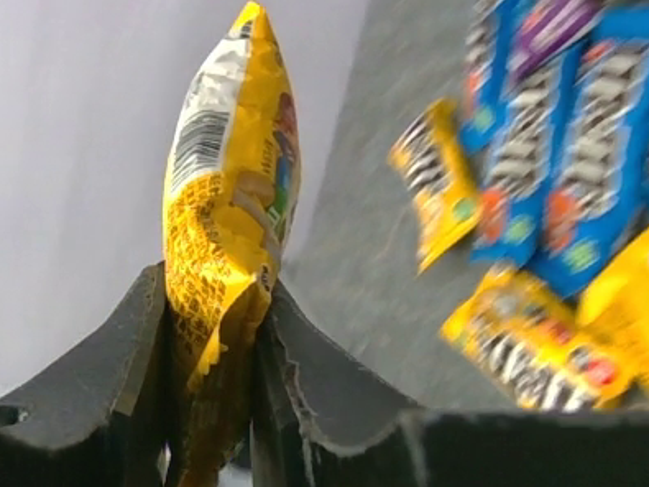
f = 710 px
**Question:** I wonder if pixel (587, 328) is further away from the camera than pixel (130, 420). Answer yes or no.
**Answer:** yes

**Question:** Tell me the distance between the camera and pixel (616, 53). [inches]
**Answer:** 13.3

**Question:** Is pixel (260, 343) more remote from the camera than pixel (380, 446)? Answer yes or no.
**Answer:** yes

**Question:** How far would I have to move to get from pixel (370, 397) to pixel (260, 343) in a straight line? [inches]
**Answer:** 1.1

**Question:** how far pixel (380, 446) from pixel (616, 53)
[inches]
**Answer:** 13.4

